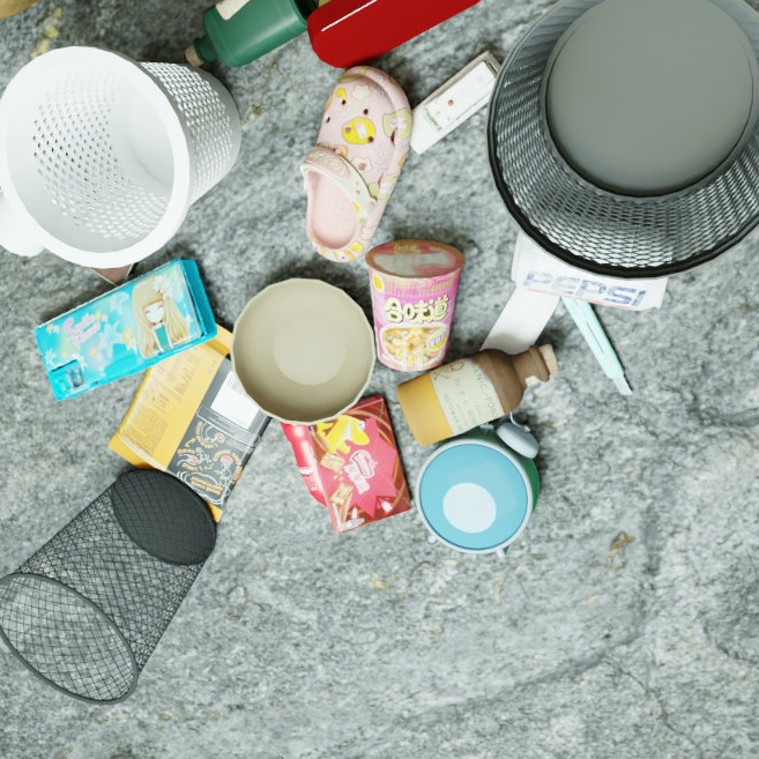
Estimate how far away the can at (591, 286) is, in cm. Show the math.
Edges: (513, 256), (662, 303)
True size ≈ 14.5 cm
Apparent size = sqrt((662 - 513)^2 + (303 - 256)^2) = 156 px
Focal length ≈ 1060 px
Distance = focal length * true size / apparent size = 1060 * 14.5 / 156 = 98.5 cm
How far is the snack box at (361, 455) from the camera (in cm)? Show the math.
Edges: (360, 399), (398, 514)
True size ≈ 13.0 cm
Apparent size = sqrt((398 - 360)^2 + (514 - 399)^2) = 121 px
Distance = focal length * true size / apparent size = 1060 * 13.0 / 121 = 113.9 cm
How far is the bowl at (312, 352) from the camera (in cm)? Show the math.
Edges: (305, 278), (305, 424)
True size ≈ 15.4 cm
Apparent size = 424 - 278 = 146 px
Distance = focal length * true size / apparent size = 1060 * 15.4 / 146 = 111.8 cm
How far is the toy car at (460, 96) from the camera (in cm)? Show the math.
Edges: (410, 136), (500, 65)
True size ≈ 10.7 cm
Apparent size = sqrt((500 - 410)^2 + (136 - 65)^2) = 115 px
Distance = focal length * true size / apparent size = 1060 * 10.7 / 115 = 98.6 cm
